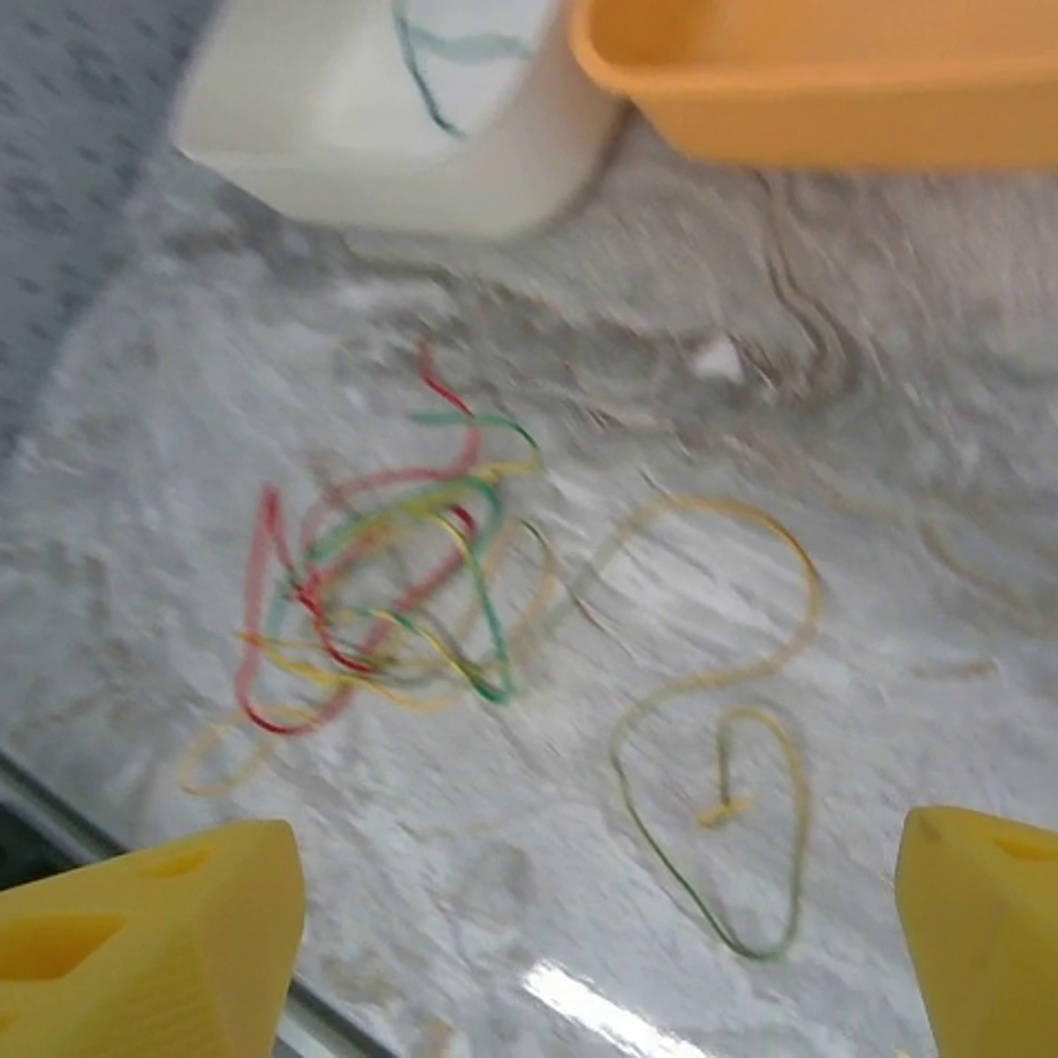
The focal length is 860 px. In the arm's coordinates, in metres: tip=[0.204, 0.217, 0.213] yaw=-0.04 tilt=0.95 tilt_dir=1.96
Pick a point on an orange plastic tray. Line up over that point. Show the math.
Orange plastic tray: pixel (759, 82)
Going straight down, the gripper lands at: (936, 866)
Offset right in the picture: about -0.001 m
Offset up in the picture: about 0.237 m
Picture right, in the arm's axes = (cos(yaw), sin(yaw)) = (cos(-0.04), sin(-0.04)) = (0.999, -0.040)
Picture up, in the arm's axes = (-sin(yaw), cos(yaw)) = (0.040, 0.999)
Move = offset right * picture right + offset up * picture up = -0.001 * (0.999, -0.040) + 0.237 * (0.040, 0.999) = (0.008, 0.237) m
New position = tip + move = (0.204, 0.217) + (0.008, 0.237) = (0.212, 0.454) m
Distance to move = sqrt(0.008^2 + 0.237^2) = 0.237 m
Lined up before the move (within 0.02 m)? 0.237 >= 0.02, so no
